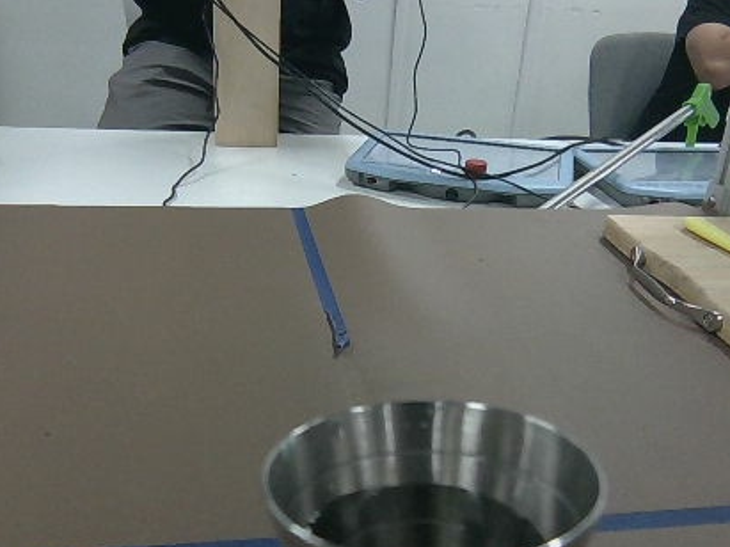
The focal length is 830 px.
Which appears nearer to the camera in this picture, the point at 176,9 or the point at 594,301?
the point at 594,301

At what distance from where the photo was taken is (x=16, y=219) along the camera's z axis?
616 mm

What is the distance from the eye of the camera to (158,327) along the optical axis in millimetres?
467

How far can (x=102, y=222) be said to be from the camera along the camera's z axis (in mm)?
620

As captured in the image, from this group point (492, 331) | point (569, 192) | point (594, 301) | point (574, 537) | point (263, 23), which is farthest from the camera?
point (263, 23)

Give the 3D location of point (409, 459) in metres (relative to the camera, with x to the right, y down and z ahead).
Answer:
(0.008, 0.032, 0.143)

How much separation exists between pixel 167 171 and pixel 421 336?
2.364 feet

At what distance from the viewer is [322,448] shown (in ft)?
0.446

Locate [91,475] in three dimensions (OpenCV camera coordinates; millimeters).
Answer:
(-114, 84, 340)

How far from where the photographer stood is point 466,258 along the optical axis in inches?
23.69

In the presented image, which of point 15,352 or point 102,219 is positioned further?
point 102,219

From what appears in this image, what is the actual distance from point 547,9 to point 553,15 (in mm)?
26

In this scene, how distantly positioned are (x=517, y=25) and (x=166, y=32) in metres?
1.398

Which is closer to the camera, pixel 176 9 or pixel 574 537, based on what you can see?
pixel 574 537

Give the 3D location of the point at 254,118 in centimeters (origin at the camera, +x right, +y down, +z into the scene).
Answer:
(-16.4, -23.1, 124.2)

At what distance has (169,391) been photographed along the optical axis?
15.95 inches

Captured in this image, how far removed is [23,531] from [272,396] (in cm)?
13.5

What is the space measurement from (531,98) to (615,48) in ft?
2.452

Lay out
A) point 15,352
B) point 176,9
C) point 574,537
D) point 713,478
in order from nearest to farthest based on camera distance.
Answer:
1. point 574,537
2. point 713,478
3. point 15,352
4. point 176,9

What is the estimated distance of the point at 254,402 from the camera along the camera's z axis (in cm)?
40.2

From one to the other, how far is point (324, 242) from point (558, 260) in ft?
0.568

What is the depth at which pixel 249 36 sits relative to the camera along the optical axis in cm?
116.9

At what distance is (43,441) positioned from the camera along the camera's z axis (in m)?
0.361
